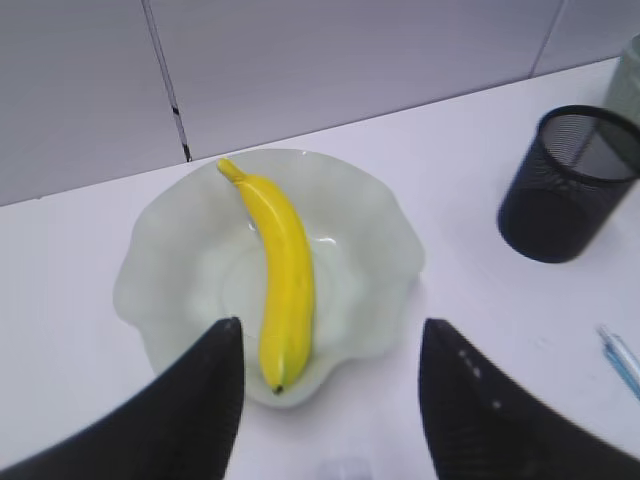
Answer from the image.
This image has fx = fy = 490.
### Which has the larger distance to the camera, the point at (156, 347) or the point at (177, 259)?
Depth comparison of the point at (156, 347) and the point at (177, 259): the farther is the point at (177, 259).

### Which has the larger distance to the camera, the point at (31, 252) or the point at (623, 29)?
Depth comparison of the point at (31, 252) and the point at (623, 29): the farther is the point at (623, 29).

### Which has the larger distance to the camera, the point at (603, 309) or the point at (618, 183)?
Depth comparison of the point at (603, 309) and the point at (618, 183): the farther is the point at (603, 309).

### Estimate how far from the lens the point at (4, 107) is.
The z-distance from the camera to the point at (4, 107) is 380 mm.

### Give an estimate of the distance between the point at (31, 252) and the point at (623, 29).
A straight line from the point at (31, 252) to the point at (623, 29) would be 658 mm long.

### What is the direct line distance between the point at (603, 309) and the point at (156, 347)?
In the real scene, the point at (603, 309) and the point at (156, 347) are separated by 335 mm, point to point.

